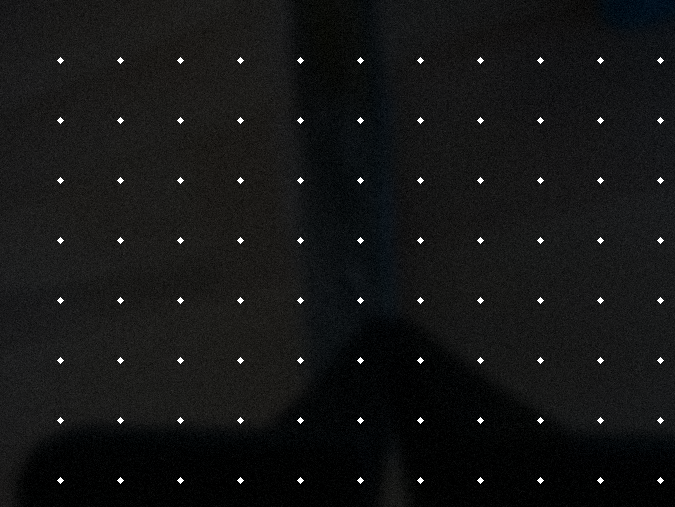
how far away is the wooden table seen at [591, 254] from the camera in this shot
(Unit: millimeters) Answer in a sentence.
The wooden table seen at [591, 254] appears at a camera distance of 113 mm.
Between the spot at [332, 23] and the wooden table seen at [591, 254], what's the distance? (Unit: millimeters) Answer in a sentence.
The distance of the spot at [332, 23] from the wooden table seen at [591, 254] is about 90 mm.
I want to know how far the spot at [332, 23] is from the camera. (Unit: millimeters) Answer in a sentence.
The distance from the camera to the spot at [332, 23] comes out to 122 mm.
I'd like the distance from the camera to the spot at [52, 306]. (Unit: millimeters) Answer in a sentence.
In this image, the depth of the spot at [52, 306] is roughly 150 mm.
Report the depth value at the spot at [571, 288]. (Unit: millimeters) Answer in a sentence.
The spot at [571, 288] lies at roughly 115 mm from the camera.
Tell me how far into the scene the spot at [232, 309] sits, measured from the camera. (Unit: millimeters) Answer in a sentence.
The distance from the camera to the spot at [232, 309] is 135 mm.
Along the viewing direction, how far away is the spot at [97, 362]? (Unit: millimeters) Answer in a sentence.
The depth of the spot at [97, 362] is 146 mm.
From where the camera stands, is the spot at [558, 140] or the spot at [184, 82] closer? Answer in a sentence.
Weighing the spot at [558, 140] against the spot at [184, 82] for camera distance, the nearer is the spot at [558, 140].
